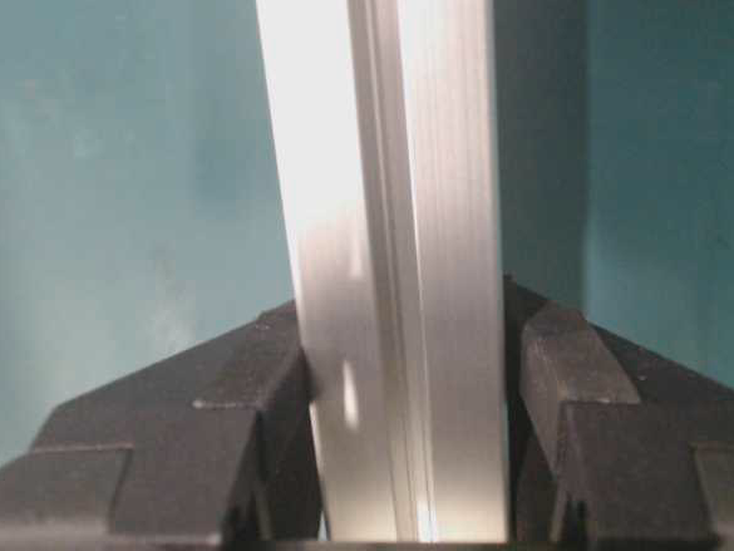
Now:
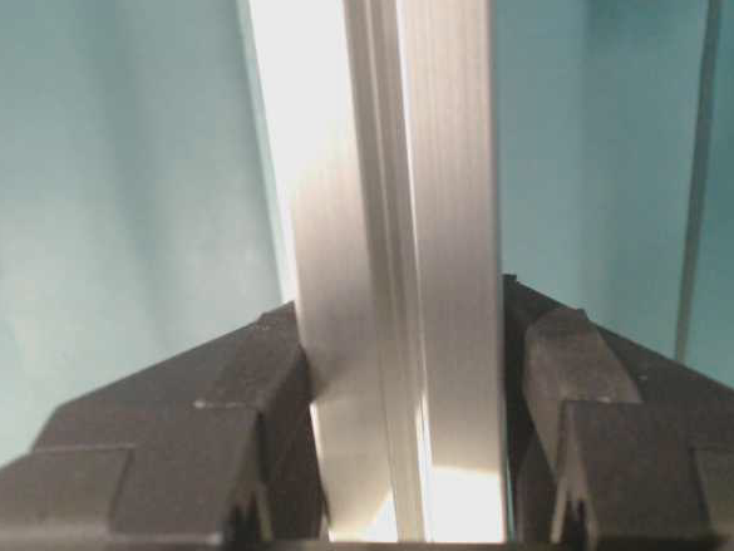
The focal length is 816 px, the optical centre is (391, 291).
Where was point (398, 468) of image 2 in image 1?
moved
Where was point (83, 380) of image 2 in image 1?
out of view
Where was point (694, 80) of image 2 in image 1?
[693, 285]
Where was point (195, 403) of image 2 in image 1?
on the gripper
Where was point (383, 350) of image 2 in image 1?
moved
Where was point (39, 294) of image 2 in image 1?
out of view
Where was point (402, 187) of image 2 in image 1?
moved
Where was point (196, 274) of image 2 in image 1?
out of view
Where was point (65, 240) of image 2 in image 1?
out of view
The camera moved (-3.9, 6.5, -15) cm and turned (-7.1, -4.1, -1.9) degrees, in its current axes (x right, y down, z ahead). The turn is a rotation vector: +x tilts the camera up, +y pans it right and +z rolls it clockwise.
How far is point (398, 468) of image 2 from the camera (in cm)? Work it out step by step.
In image 1: it moved, so can't triangulate
Estimated depth ≈ 13.0 cm
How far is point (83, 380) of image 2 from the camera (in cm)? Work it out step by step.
In image 1: out of view, so can't triangulate
Estimated depth ≈ 42.8 cm
